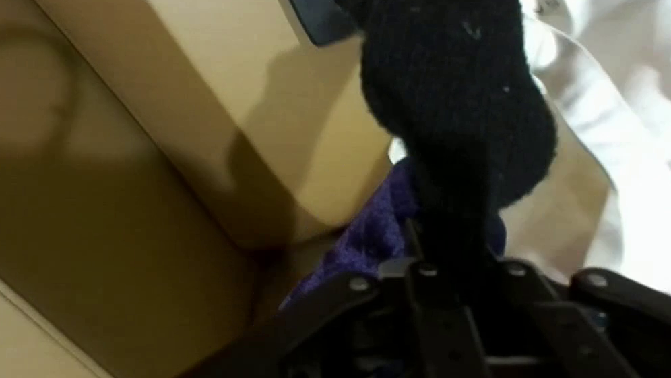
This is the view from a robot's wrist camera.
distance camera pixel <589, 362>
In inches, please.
3.3
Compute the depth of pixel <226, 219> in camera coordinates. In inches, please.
24.4
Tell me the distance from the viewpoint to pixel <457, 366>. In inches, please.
3.3
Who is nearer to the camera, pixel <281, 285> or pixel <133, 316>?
pixel <133, 316>
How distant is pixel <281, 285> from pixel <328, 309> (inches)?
20.9
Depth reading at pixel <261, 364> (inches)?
3.6
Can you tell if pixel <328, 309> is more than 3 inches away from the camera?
yes
